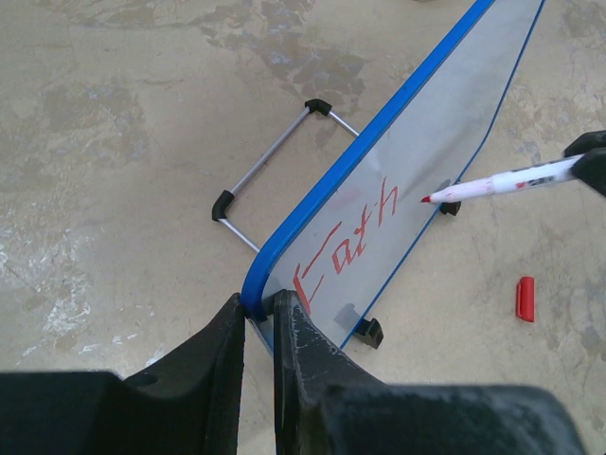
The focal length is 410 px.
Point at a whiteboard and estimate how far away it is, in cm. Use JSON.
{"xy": [333, 253], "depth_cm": 16.9}
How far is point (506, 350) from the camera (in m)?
0.364
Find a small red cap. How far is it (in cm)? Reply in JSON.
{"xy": [525, 310], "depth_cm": 37.2}
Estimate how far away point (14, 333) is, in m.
0.274
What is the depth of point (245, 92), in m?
0.367
